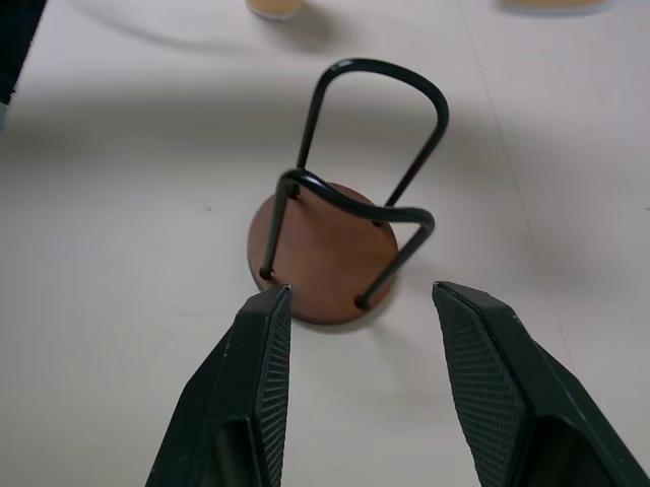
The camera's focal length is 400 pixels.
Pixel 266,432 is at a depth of 6.4 cm.
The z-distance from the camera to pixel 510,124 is 35.4 cm.
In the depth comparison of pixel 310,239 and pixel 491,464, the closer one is pixel 491,464.
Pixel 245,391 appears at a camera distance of 6.4 cm.
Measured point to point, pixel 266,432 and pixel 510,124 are 36.7 cm apart.
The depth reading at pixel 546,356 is 6.9 cm.
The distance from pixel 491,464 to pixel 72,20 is 38.9 cm.
